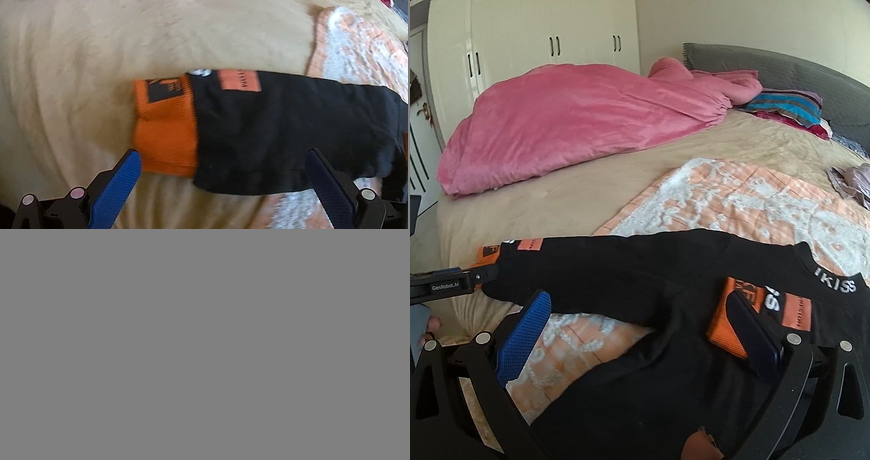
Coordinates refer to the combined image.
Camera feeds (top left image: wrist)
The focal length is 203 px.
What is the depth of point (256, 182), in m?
0.147
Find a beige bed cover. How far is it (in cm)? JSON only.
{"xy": [124, 25], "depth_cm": 22.3}
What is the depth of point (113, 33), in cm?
21.1
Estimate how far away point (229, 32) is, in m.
0.260
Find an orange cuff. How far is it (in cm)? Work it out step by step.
Location: (166, 130)
Opposite edges: (135, 125), (197, 126)
Size in pixels = √((197 - 135)² + (126 - 125)²) = 62 px
Actual size ≈ 4.8 cm
Depth = focal length · actual size / size in pixels = 203 · 4.8 / 62 = 15.7 cm
